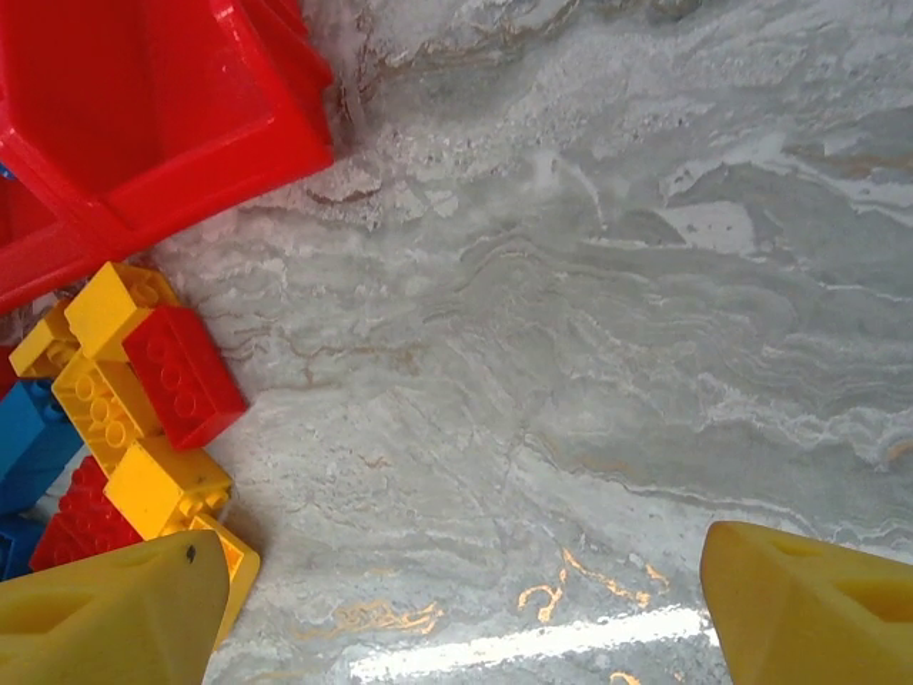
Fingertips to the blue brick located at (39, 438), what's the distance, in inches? The separation between the fingertips and the blue brick located at (39, 438) measures 11.2 in.
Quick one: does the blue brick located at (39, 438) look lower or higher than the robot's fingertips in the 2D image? The blue brick located at (39, 438) is higher in the 2D image.
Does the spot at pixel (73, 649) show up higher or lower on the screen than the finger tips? In the image, the spot at pixel (73, 649) appears lower than the finger tips.
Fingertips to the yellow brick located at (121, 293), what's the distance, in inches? The separation between the fingertips and the yellow brick located at (121, 293) measures 9.6 in.
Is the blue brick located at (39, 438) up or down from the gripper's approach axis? To aim directly at the blue brick located at (39, 438), the end effector must shift, in its own frame, down.
